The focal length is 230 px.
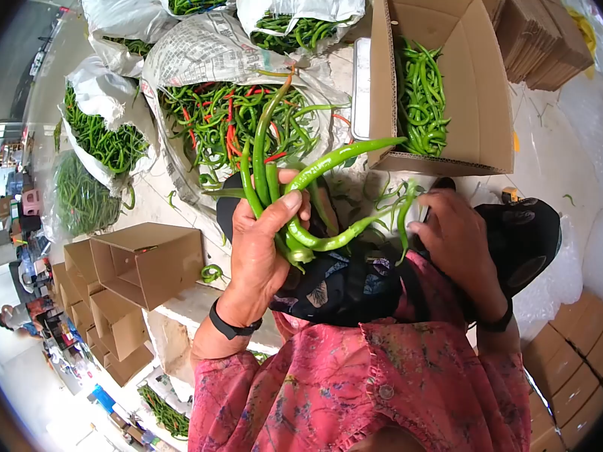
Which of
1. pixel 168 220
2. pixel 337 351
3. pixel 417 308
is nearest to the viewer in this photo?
pixel 337 351

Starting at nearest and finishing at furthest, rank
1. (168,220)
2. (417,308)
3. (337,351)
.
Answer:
(337,351), (417,308), (168,220)

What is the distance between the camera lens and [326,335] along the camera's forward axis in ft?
0.920

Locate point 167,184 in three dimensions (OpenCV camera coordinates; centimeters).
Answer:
(-55.1, -16.5, 83.1)

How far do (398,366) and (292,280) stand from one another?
21.2 cm

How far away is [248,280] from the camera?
224 millimetres

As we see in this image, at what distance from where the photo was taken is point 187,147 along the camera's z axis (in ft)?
2.555

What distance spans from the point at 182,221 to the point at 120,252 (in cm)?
37.7

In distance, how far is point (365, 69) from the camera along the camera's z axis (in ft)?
1.687

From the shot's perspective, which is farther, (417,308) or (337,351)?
(417,308)

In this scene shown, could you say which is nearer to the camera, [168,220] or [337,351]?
[337,351]

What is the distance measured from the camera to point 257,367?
0.272 m

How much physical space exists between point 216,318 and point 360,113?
0.565 metres

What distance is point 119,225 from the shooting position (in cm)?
103.2

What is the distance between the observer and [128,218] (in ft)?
3.171

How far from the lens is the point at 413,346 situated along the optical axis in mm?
221

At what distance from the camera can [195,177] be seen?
0.778m

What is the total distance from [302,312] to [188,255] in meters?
0.566

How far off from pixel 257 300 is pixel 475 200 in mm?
654

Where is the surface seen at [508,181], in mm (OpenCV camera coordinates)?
(691, -138, 534)

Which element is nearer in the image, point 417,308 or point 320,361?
point 320,361

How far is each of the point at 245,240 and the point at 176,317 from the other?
25.63 inches

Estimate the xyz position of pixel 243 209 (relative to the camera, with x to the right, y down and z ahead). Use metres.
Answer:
(-0.061, -0.017, 0.236)
